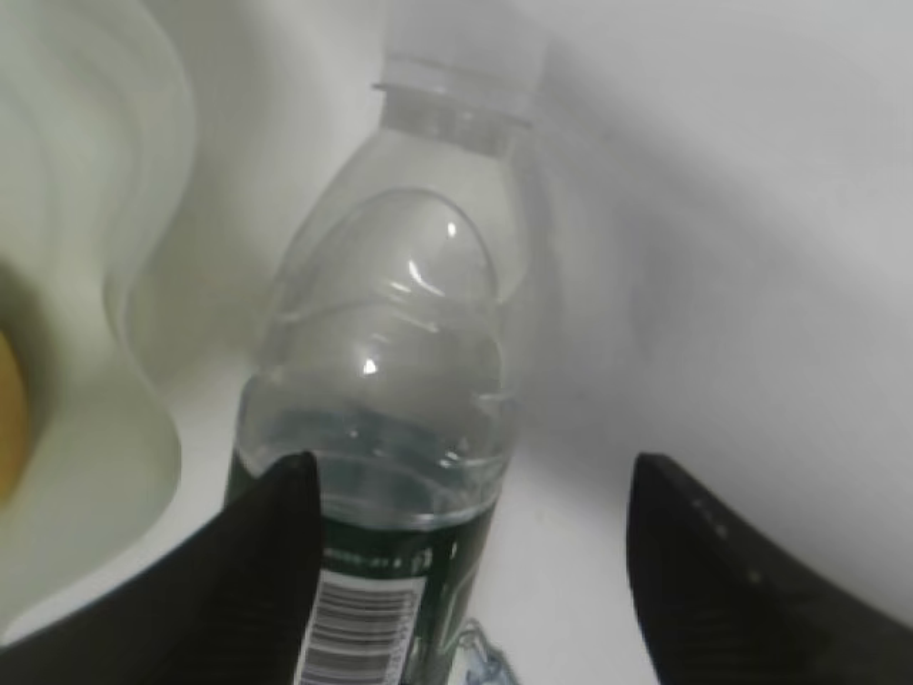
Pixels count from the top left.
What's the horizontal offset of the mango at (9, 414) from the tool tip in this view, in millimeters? Approximately 109mm left.
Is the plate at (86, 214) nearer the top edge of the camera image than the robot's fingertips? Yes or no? Yes.
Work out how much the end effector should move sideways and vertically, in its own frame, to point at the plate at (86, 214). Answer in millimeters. You'd move 94mm left and 34mm up.
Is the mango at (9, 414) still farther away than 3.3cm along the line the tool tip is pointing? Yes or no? Yes.
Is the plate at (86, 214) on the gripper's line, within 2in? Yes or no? No.
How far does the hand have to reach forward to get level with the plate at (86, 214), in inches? 2.8in.
